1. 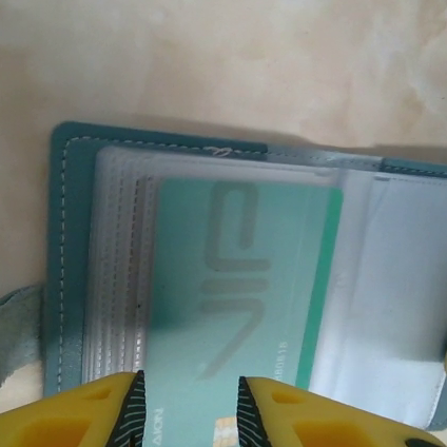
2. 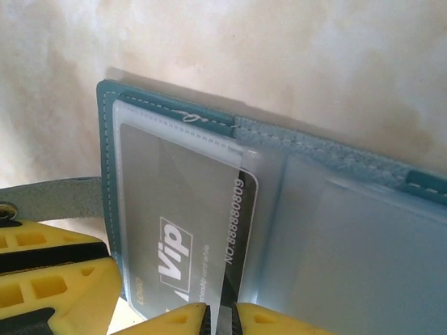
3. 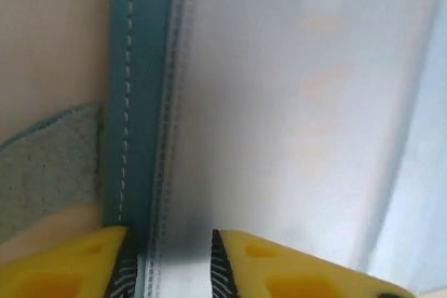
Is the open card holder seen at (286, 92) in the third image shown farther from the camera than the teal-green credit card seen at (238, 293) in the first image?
no
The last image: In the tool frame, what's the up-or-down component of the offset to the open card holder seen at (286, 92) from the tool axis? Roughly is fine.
3 cm up
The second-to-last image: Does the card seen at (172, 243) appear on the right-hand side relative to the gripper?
no
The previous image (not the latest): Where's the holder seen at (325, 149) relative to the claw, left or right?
right
